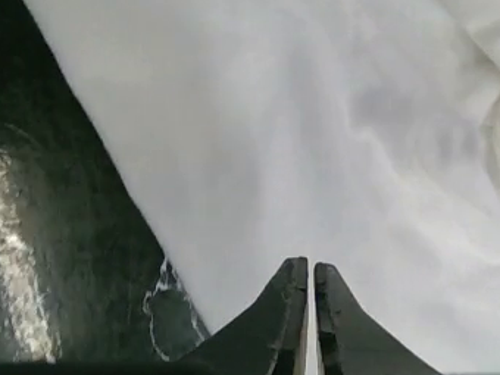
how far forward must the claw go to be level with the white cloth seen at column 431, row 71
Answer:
Around 91 millimetres to go.
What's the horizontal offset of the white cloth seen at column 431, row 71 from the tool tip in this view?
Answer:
I'd say 43 millimetres to the right.
